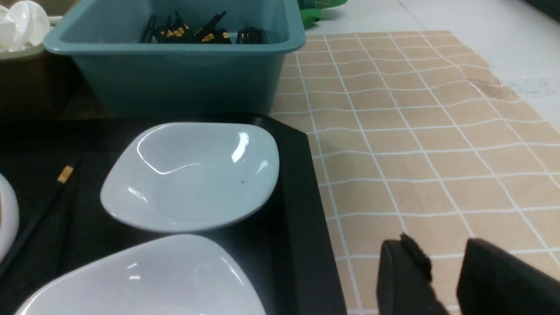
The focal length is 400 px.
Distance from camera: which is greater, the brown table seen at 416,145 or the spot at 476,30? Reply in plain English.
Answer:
In terms of distance to the camera, between the brown table seen at 416,145 and the spot at 476,30 the larger belongs to the spot at 476,30.
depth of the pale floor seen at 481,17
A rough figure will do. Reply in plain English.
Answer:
Seen from the camera, the pale floor seen at 481,17 lies at a depth of 0.67 m.
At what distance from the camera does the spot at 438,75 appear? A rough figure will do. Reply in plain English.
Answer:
In this image, the depth of the spot at 438,75 is roughly 0.51 m.
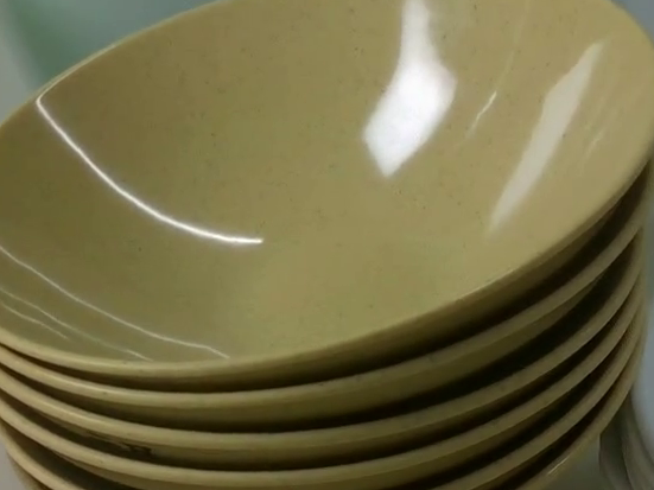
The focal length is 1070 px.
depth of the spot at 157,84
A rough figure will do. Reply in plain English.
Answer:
Seen from the camera, the spot at 157,84 lies at a depth of 0.40 m.
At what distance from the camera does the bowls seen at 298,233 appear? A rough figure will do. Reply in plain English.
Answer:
In this image, the depth of the bowls seen at 298,233 is roughly 0.41 m.
